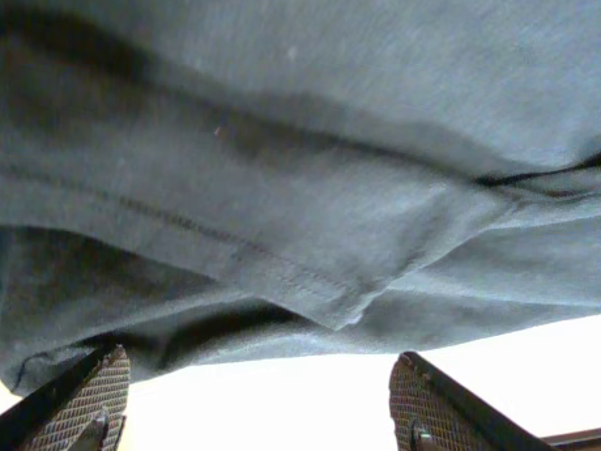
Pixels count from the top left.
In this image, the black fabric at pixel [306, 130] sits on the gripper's right.
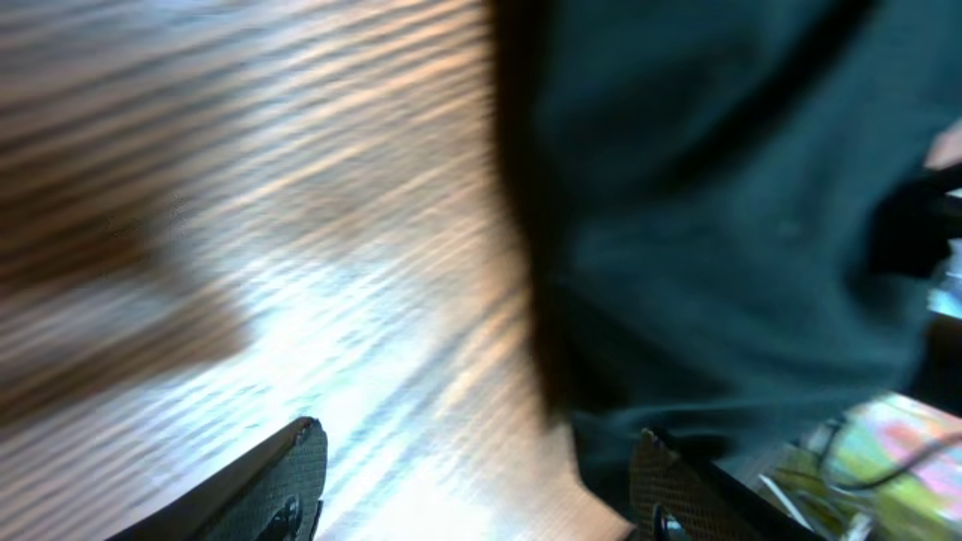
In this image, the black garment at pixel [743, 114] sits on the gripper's right.
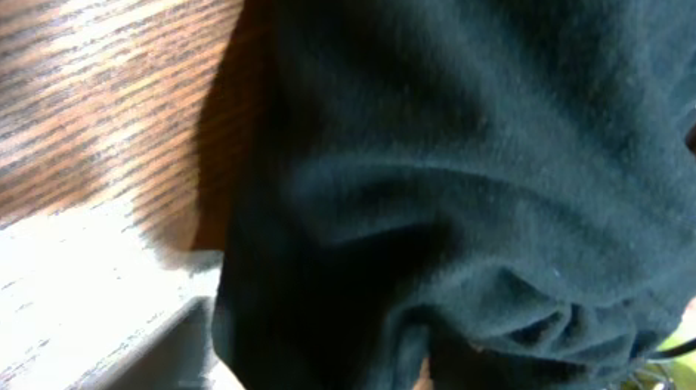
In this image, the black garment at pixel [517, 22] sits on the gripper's right.
